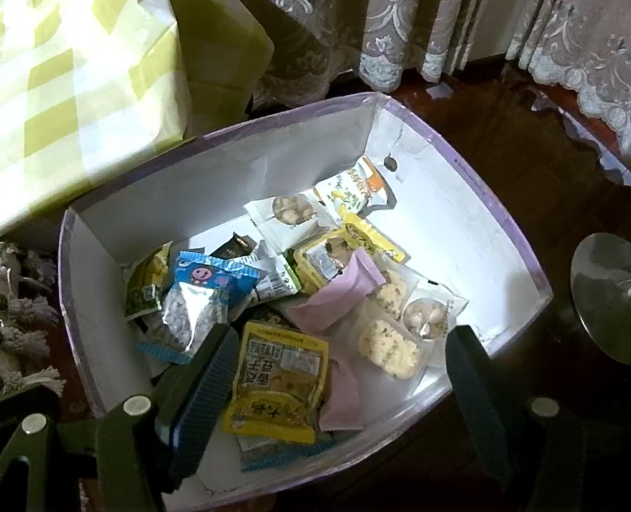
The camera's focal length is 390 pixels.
Operator: Camera-to-surface at (423, 143) range? In centimeters, please. Round it.
Robot: 32 cm
Operator: Estimate how far from the lens the surface at (492, 444) is. In centimeters, please. Round it.
Robot: 7 cm
Operator: What's the distance to the surface at (336, 56) from the camera position? In centimeters, please. Round it.
Robot: 94 cm
Operator: Which is the closer of the two, the surface at (577, 62) or the surface at (208, 67)?
Robot: The surface at (208, 67)
Operator: Need depth of the surface at (495, 122) from the camera. In centimeters, please. Round it.
Robot: 120 cm
